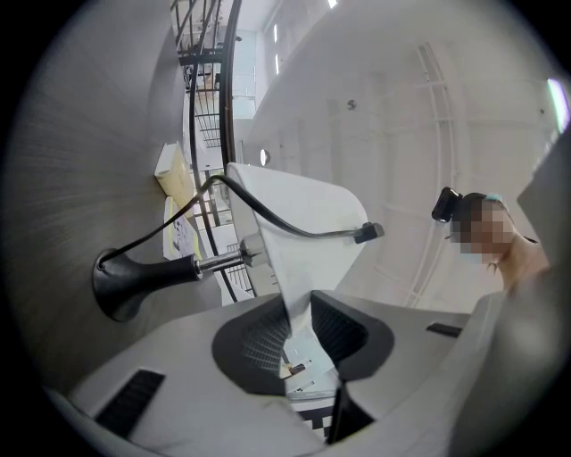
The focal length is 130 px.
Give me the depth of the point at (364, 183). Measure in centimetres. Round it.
220 cm.
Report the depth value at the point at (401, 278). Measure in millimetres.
1971 mm.
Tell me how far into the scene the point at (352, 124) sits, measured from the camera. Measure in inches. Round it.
77 in.
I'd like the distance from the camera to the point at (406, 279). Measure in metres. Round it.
1.89 m.
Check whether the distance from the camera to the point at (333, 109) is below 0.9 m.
Nope.
